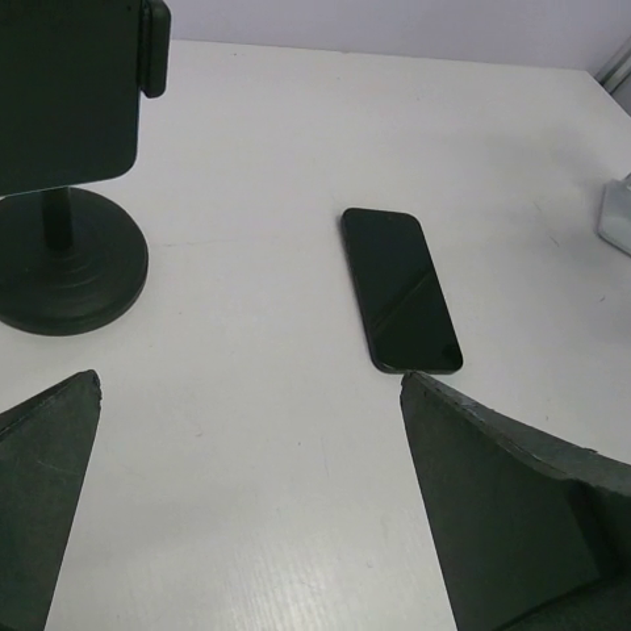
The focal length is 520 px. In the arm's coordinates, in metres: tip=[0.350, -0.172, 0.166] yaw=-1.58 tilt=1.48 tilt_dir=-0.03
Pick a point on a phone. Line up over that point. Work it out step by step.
Phone: at (408, 325)
Spot straight below the gripper: (182, 513)
Error right in the image: about 0.152 m
Error up in the image: about 0.140 m
Image right, in the arm's axes = (cos(yaw), sin(yaw)) = (cos(-1.58), sin(-1.58)) = (-0.009, -1.000)
Image up, in the arm's axes = (-sin(yaw), cos(yaw)) = (1.000, -0.009)
Move = error right * image right + error up * image up = 0.152 * (-0.009, -1.000) + 0.140 * (1.000, -0.009) = (0.139, -0.153) m
Target = tip + move = (0.350, -0.172) + (0.139, -0.153) = (0.489, -0.325) m
Length of the move = sqrt(0.139^2 + (-0.153)^2) = 0.207 m
Lined up already (within 0.02 m)? 0.207 >= 0.02, so no
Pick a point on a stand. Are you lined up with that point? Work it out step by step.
Stand: at (55, 259)
Spot straight below the gripper: (182, 513)
Error right in the image: about -0.092 m
Error up in the image: about 0.138 m
Image right, in the arm's axes = (cos(yaw), sin(yaw)) = (cos(-1.58), sin(-1.58)) = (-0.009, -1.000)
Image up, in the arm's axes = (-sin(yaw), cos(yaw)) = (1.000, -0.009)
Move = error right * image right + error up * image up = -0.092 * (-0.009, -1.000) + 0.138 * (1.000, -0.009) = (0.139, 0.091) m
Target = tip + move = (0.350, -0.172) + (0.139, 0.091) = (0.489, -0.081) m
Length of the move = sqrt(0.139^2 + 0.091^2) = 0.166 m
Lined up (within 0.02 m)? 0.166 >= 0.02, so no
